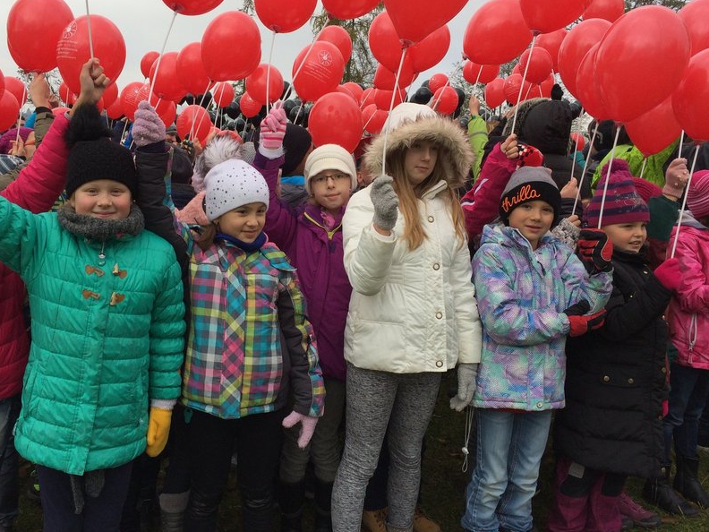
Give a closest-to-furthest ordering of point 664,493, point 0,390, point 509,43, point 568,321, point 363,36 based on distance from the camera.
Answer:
point 0,390 < point 568,321 < point 664,493 < point 509,43 < point 363,36

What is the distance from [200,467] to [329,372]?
2.28 feet

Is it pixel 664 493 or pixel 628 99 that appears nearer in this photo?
pixel 628 99

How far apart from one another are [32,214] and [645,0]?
40.3 ft

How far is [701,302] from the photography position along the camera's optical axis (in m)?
3.10

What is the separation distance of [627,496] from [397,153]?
2.52 meters

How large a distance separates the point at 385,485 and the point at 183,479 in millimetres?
1073

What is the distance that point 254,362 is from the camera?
228cm

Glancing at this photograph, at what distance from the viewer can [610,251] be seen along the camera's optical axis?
2.68 meters

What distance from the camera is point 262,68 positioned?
238 inches

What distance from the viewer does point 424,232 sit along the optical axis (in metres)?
2.50

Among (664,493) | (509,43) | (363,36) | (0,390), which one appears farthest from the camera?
(363,36)

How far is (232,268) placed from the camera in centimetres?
231

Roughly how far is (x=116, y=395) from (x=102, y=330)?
0.25 m

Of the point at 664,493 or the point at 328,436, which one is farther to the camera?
the point at 664,493

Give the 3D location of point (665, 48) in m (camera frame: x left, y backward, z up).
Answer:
(-1.39, -2.51, 0.97)

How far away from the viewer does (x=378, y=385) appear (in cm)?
246

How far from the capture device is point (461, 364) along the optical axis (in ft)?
8.51

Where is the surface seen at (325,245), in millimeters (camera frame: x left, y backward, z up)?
(141, -2655, 98)

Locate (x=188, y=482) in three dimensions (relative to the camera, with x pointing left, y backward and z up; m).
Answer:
(0.74, -2.46, -0.96)

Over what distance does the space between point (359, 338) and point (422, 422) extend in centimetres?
52

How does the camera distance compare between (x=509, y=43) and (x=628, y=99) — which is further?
(x=509, y=43)

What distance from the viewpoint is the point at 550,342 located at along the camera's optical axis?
2654mm
